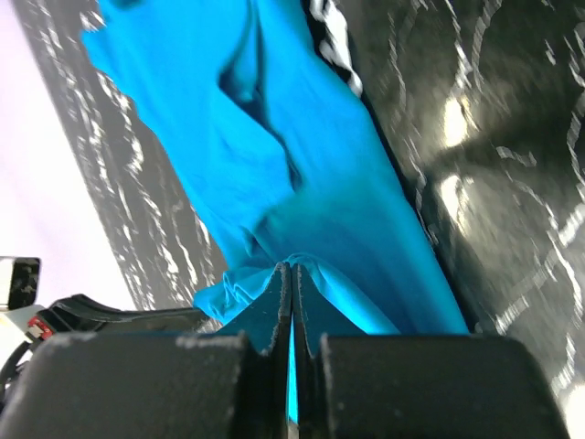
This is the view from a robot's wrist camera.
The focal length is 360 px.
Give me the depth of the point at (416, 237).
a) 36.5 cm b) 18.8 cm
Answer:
b)
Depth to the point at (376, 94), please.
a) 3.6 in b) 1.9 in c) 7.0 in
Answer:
c)
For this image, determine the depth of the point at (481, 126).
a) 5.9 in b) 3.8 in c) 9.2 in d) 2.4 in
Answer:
a)
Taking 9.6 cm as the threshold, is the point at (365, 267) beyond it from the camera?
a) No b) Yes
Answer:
b)
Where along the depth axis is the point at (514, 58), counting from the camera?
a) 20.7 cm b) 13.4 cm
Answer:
b)
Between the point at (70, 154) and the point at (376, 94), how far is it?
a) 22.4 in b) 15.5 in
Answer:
a)
